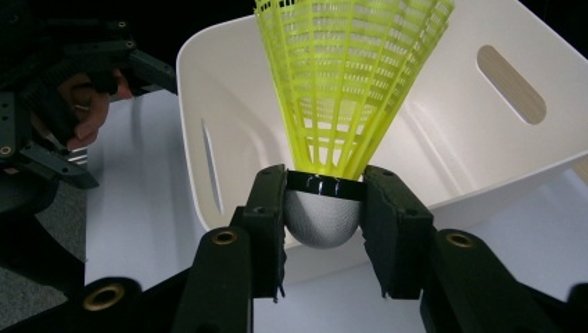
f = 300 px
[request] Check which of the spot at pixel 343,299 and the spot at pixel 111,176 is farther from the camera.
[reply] spot at pixel 111,176
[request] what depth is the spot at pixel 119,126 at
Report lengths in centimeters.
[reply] 37.3
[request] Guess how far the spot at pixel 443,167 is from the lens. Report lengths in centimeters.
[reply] 32.3
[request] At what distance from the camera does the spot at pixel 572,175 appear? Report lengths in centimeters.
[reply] 31.6
